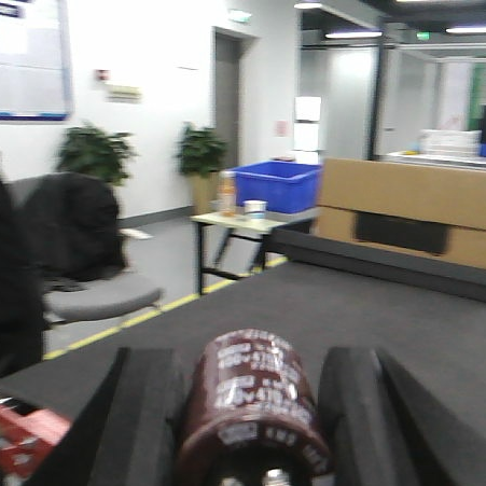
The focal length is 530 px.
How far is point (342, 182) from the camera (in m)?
1.395
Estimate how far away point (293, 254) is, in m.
1.384
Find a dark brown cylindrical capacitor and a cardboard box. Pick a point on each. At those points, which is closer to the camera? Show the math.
Dark brown cylindrical capacitor: pixel (254, 458), depth ~ 9.1 cm
Cardboard box: pixel (458, 216), depth ~ 125.7 cm
Compare the depths: 9.1 < 125.7
Closer to the camera: dark brown cylindrical capacitor
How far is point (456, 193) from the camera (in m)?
1.255
